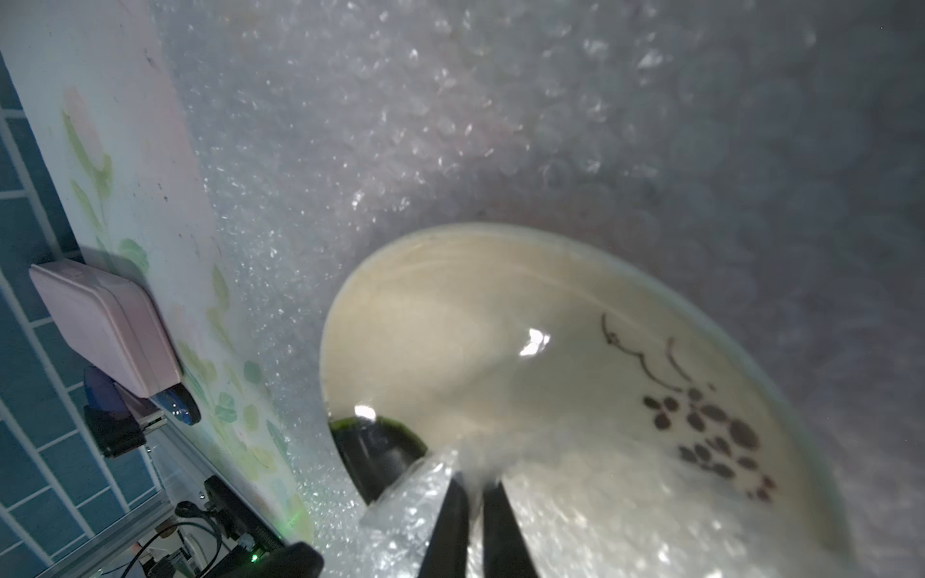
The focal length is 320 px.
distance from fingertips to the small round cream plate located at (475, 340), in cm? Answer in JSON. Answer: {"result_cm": 3.9}
